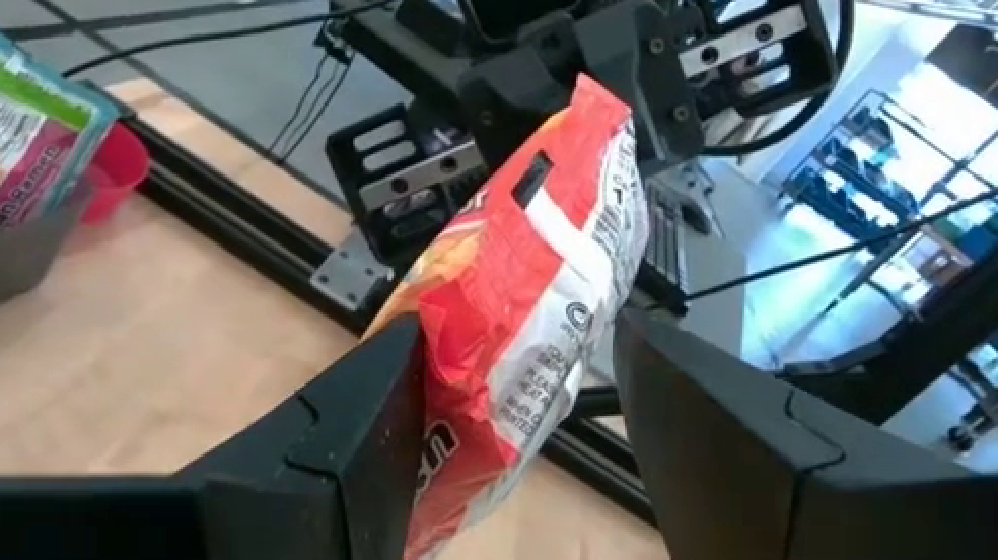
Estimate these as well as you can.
[request] Check the distance from my fingertips to the packet located at 510,331. [cm] Reply in plain English.
[reply] Right now, the packet located at 510,331 is 0.3 centimetres from the gripper tips.
